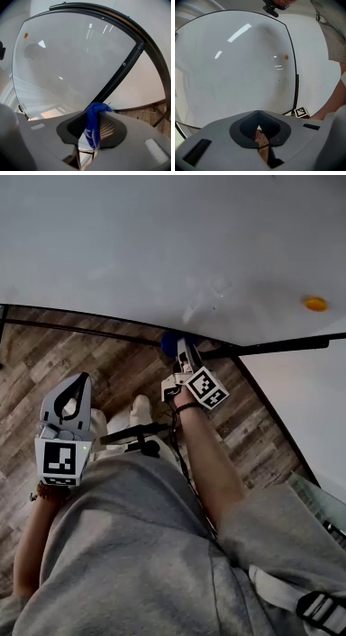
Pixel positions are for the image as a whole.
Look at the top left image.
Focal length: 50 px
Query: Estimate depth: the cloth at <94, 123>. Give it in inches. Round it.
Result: 4 inches.
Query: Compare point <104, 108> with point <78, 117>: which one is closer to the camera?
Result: Pretty sure it's point <78, 117>.
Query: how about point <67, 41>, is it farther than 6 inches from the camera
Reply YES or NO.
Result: NO
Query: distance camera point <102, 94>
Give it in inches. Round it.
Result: Looks like 4 inches.
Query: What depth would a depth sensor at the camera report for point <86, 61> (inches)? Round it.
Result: It's about 3 inches away.
